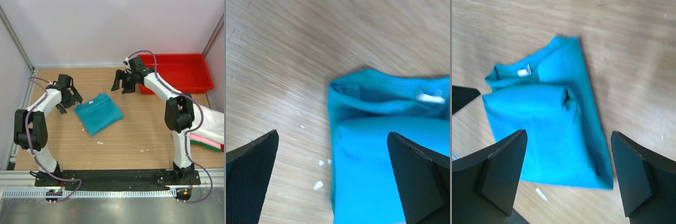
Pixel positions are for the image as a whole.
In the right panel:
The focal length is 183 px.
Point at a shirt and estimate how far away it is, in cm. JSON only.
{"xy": [568, 140], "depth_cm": 24.0}
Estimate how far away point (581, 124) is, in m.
0.22
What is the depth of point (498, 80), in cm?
32.8
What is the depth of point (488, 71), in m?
0.36
